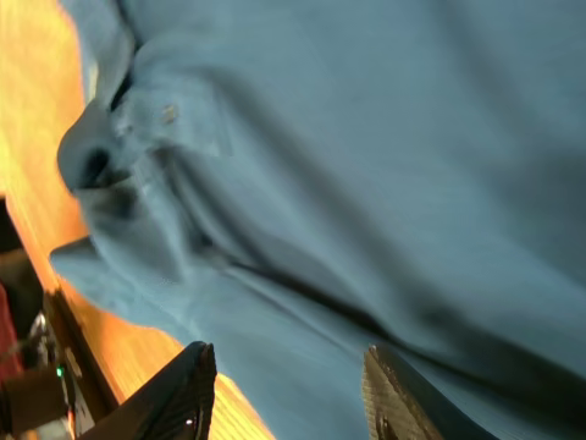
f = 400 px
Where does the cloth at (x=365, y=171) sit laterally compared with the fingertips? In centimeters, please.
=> right by 3.1
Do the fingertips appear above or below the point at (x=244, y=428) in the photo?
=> above
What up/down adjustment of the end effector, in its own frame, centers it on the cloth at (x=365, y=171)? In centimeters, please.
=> up by 2.2
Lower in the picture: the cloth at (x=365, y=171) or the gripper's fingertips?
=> the gripper's fingertips
